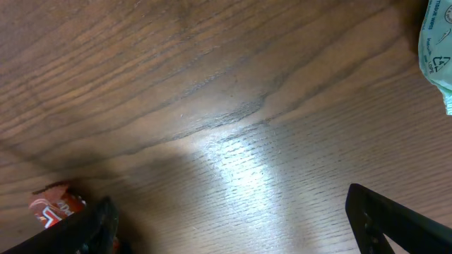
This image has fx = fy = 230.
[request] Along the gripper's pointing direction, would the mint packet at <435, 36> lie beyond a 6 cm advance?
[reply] yes
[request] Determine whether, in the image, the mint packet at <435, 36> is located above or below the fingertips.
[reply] above
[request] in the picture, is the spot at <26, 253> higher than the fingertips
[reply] no
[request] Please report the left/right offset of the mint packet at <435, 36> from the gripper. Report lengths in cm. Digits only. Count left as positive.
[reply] -12.8
